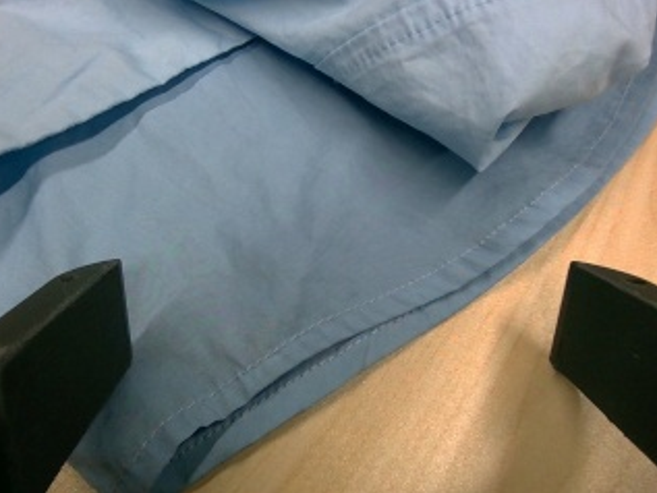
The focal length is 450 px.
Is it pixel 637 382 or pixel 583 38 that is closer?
pixel 637 382

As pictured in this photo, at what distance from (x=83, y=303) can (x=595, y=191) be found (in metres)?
0.122

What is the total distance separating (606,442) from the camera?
9.3cm

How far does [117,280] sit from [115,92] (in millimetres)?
69

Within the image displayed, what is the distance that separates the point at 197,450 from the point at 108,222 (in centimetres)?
5.8

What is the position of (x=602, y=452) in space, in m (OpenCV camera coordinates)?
(0.054, 0.041, 0.092)

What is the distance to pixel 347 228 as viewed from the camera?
0.362ft

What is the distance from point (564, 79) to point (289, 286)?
73 mm

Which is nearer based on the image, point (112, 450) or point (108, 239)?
point (112, 450)

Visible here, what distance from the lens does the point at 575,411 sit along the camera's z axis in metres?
0.095

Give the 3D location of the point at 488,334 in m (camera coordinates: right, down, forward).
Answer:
(0.035, 0.020, 0.102)

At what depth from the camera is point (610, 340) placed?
7.6 centimetres

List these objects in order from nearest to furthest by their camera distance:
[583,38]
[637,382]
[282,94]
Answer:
[637,382] → [583,38] → [282,94]

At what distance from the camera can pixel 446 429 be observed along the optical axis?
92mm

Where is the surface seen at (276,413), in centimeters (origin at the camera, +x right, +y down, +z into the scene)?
(-1.0, 3.3, 8.9)

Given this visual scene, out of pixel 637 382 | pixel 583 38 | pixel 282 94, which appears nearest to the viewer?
pixel 637 382

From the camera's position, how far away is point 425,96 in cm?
10.2

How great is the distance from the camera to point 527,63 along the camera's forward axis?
0.307ft

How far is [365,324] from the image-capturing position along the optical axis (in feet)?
0.324

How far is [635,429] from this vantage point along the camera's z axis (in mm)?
74

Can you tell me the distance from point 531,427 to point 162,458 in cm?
7.3

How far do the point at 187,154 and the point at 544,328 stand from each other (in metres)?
0.097
